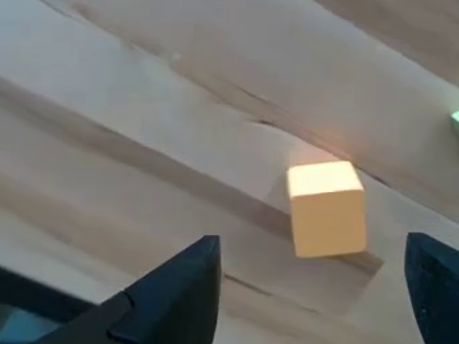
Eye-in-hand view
Along the gripper's pointing axis, does a displacement of 10 cm bring the fingertips beyond the plane level with the brightly pale block near (326, 188)?
Answer:
yes
Is the offset between the brightly pale block near (326, 188) and the gripper's pointing line at most 3 cm?
Answer:
yes
